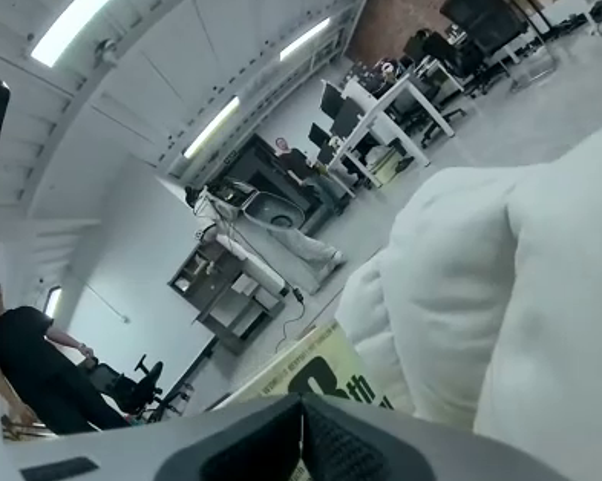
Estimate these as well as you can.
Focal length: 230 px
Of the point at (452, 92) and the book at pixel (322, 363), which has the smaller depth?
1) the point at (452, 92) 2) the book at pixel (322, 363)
2

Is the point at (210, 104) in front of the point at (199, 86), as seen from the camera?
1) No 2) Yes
1

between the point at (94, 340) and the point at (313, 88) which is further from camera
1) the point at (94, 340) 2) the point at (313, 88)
2

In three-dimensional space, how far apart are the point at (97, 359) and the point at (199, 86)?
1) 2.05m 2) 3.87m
2

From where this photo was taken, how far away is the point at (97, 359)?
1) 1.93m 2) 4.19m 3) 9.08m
1

